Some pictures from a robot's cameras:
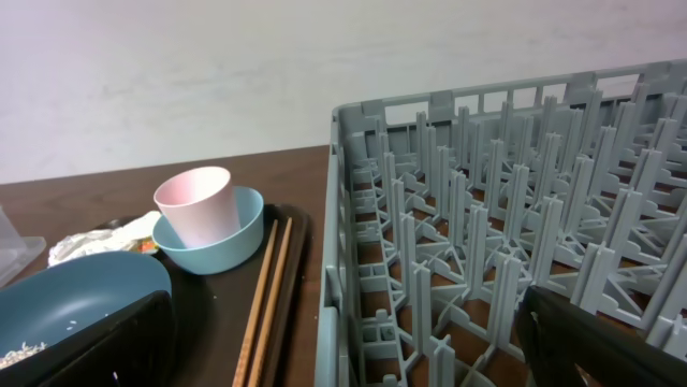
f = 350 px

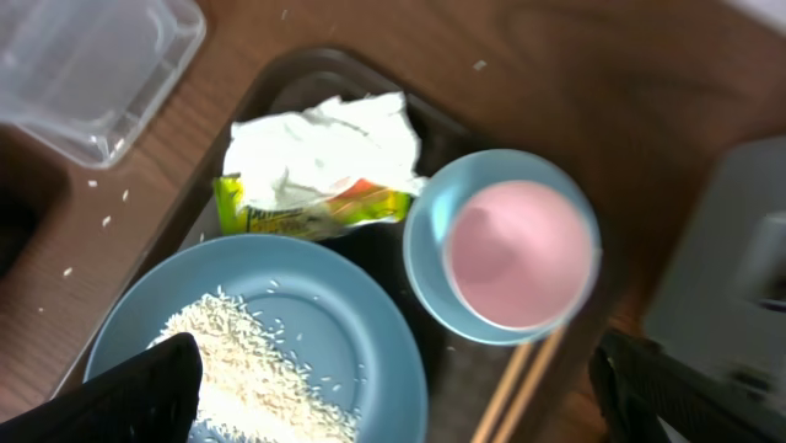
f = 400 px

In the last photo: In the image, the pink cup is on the right.
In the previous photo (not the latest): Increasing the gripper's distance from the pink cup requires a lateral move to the right.
